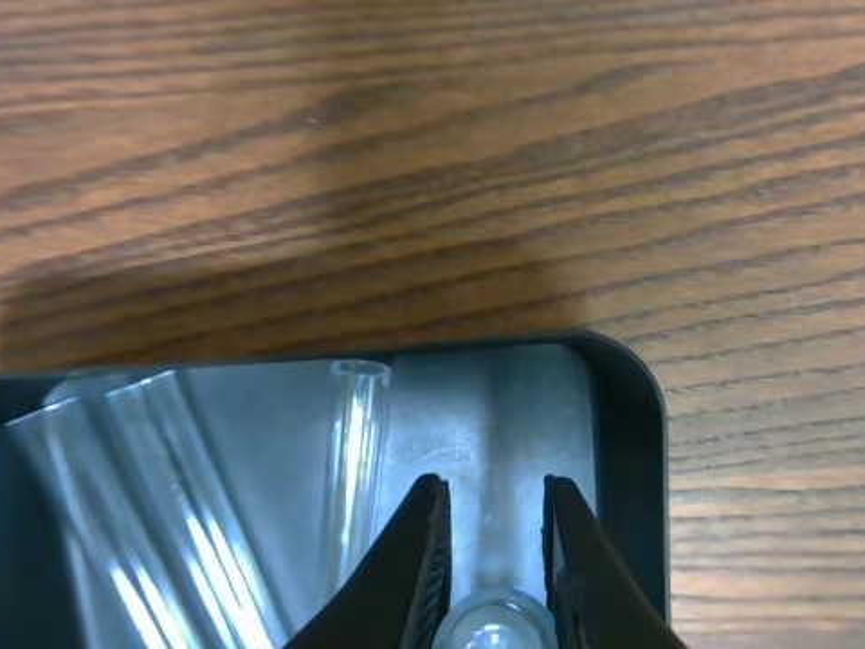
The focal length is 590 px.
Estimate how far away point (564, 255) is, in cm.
17.4
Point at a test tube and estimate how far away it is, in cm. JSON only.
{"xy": [361, 377], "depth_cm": 17.5}
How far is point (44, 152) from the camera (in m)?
0.170
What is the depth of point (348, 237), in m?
0.172
